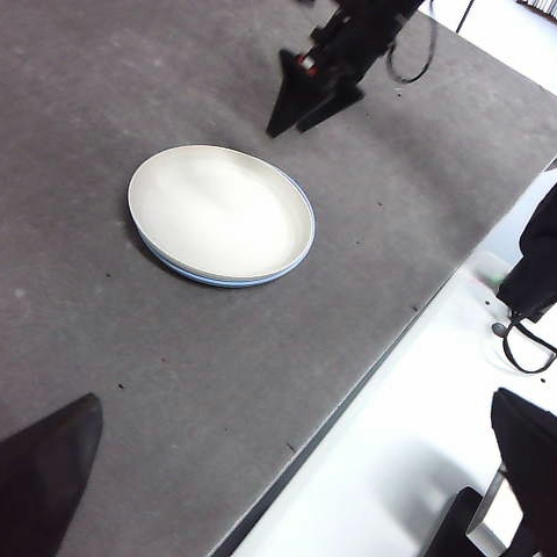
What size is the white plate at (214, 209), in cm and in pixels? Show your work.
True span ≈ 20.5 cm
Edges: (130, 184), (310, 244)
Apparent span = √((310 - 130)² + (244 - 184)²) = 190 px
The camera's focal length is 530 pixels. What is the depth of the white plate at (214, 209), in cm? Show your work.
Depth = focal length × true span / apparent span = 530 × 20.5 / 190 = 57.2 cm
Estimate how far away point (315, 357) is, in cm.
52.7
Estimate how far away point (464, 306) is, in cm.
60.7
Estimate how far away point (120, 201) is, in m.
0.59
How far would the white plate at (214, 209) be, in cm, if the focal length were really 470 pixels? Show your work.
Depth = focal length × true span / apparent span = 470 × 20.5 / 190 = 50.7 cm
